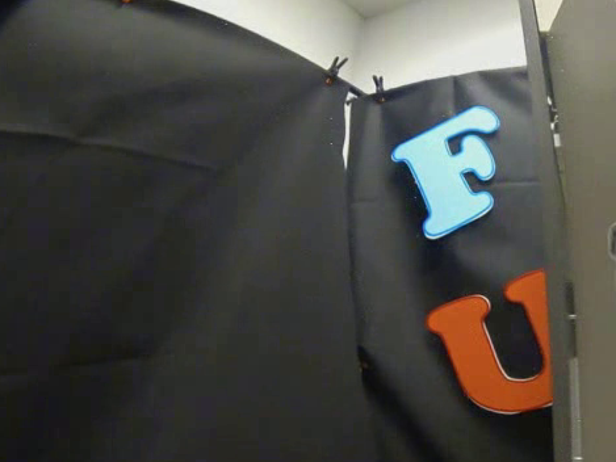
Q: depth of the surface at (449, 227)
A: 89.5 centimeters.
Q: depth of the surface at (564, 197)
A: 29.7 centimeters.
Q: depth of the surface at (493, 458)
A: 72.7 centimeters.
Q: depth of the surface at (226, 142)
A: 81.8 centimeters.
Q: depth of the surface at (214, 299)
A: 73.8 centimeters.
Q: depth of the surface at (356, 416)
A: 83.9 centimeters.
